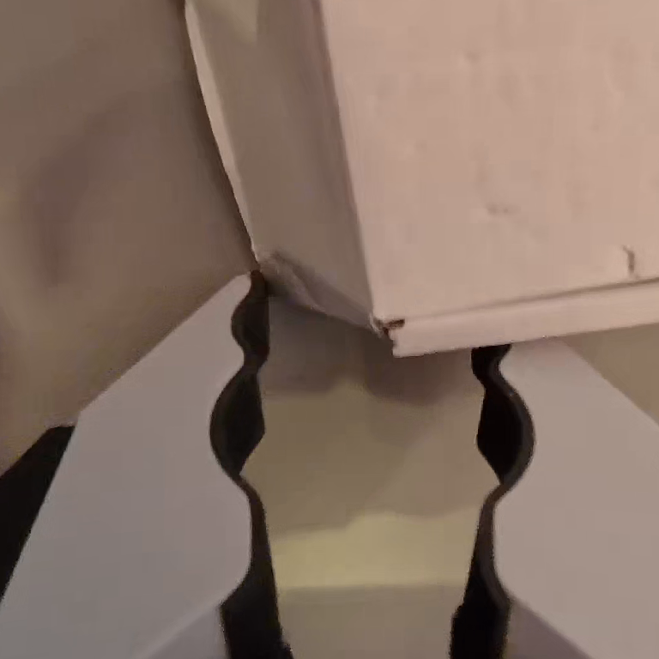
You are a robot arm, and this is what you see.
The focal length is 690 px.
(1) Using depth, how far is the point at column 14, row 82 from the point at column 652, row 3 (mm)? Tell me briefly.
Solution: It's about 125 mm.
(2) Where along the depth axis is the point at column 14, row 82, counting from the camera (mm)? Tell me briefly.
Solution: It's about 151 mm away.
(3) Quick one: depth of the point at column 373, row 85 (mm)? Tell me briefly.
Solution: Roughly 92 mm.
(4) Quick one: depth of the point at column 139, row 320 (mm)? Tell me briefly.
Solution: The camera is 167 mm from the point at column 139, row 320.
